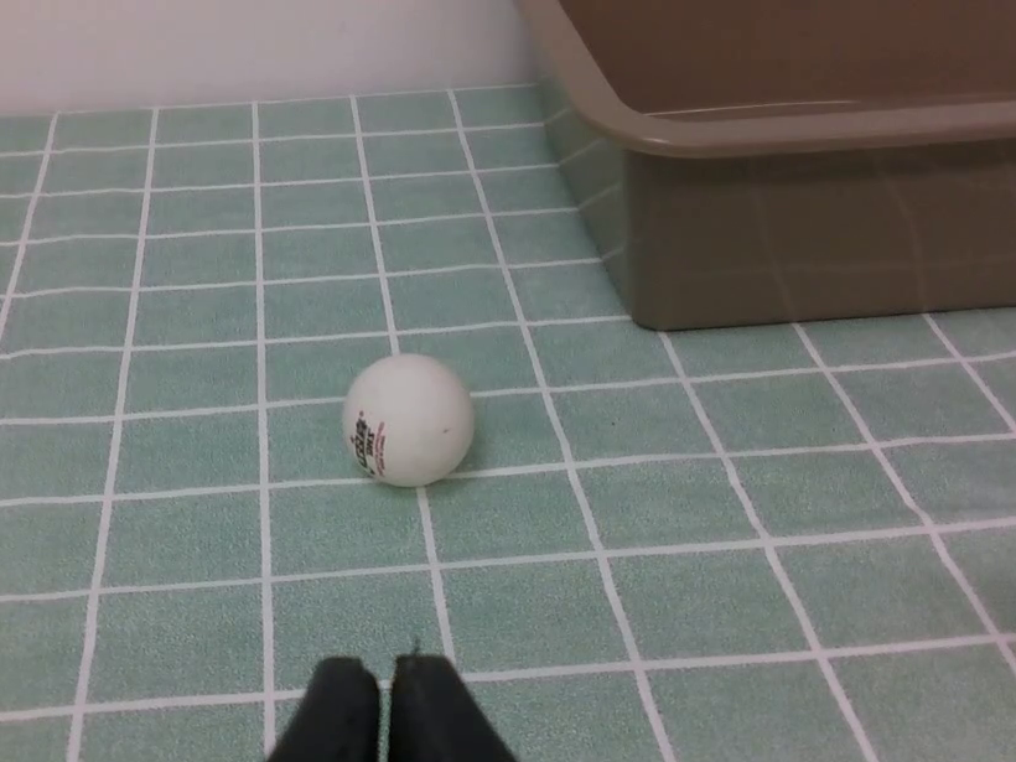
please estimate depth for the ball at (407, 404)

Somewhere near 12.4 inches.

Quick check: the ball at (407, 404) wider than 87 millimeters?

nope

